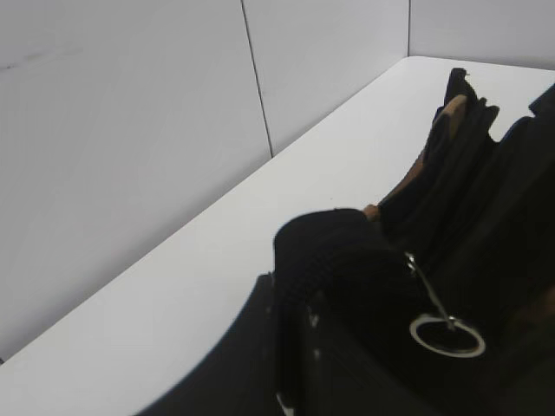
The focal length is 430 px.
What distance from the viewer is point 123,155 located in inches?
16.78

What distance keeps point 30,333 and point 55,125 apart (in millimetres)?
192

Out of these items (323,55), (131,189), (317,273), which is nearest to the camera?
(317,273)

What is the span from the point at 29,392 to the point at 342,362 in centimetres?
35.2

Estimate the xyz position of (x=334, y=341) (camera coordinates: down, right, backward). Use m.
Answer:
(0.029, 0.011, -0.083)

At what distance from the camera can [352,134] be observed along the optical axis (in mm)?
589

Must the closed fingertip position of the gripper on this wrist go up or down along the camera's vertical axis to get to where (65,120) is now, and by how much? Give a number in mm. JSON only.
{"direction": "up", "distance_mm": 96}

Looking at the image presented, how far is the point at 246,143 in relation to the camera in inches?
21.60

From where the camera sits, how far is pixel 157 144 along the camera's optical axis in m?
0.451

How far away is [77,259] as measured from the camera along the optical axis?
41.9 centimetres

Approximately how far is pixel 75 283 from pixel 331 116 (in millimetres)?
413

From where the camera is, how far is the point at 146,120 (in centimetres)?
43.4

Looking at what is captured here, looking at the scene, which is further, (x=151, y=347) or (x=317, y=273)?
(x=151, y=347)

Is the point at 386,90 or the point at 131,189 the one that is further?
the point at 386,90

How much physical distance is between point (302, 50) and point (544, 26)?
0.369m

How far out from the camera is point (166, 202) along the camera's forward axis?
1.574ft

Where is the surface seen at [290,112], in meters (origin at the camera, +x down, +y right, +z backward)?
(-0.114, 0.019, -0.595)

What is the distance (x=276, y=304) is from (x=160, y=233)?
16.13 inches

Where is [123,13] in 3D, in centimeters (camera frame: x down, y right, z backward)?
(-16.3, -13.9, -38.8)

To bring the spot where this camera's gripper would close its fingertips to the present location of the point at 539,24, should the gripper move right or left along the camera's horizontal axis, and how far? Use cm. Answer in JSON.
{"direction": "right", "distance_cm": 38.7}

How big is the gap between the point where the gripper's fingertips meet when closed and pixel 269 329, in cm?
3.3

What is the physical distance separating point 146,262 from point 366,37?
0.485 m

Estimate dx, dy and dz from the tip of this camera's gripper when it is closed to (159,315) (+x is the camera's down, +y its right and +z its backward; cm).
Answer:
(7.6, -10.6, -25.7)

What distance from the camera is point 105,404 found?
1.033ft

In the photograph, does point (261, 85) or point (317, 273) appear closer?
point (317, 273)

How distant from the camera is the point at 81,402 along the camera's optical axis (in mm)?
319

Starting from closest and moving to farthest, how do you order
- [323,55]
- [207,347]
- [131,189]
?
[207,347] → [131,189] → [323,55]
